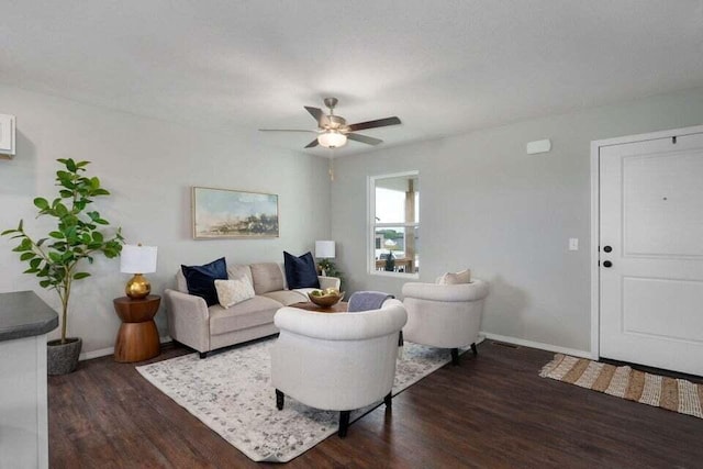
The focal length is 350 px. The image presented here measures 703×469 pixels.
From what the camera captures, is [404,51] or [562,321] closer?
[404,51]

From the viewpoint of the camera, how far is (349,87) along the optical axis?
3031mm

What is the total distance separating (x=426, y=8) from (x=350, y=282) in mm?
4214

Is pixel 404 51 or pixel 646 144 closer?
pixel 404 51

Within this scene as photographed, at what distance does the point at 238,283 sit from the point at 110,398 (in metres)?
1.51

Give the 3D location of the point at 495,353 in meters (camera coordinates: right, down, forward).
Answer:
(1.52, 1.24, 3.70)

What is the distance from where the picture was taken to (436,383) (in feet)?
9.59

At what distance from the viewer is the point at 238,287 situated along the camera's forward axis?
383 cm

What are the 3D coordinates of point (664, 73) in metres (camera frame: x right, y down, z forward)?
(2.46, -1.27, 2.78)

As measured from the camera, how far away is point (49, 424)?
7.55ft

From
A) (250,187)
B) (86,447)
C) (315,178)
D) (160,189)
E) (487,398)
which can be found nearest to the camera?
(86,447)

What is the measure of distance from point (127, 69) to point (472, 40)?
8.39 ft

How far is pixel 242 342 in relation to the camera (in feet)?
12.5

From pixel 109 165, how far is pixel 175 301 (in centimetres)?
154

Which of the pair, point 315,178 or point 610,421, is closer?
point 610,421

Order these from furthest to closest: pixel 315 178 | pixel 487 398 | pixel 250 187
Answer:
pixel 315 178 > pixel 250 187 > pixel 487 398

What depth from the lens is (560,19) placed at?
208 centimetres

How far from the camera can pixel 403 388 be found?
111 inches

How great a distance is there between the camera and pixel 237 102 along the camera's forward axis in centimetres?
340

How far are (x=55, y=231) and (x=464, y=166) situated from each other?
440 cm

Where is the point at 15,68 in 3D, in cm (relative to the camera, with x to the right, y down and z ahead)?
(-259, -128, 272)

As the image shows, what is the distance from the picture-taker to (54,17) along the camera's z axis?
2066mm

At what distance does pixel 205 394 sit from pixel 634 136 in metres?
4.39
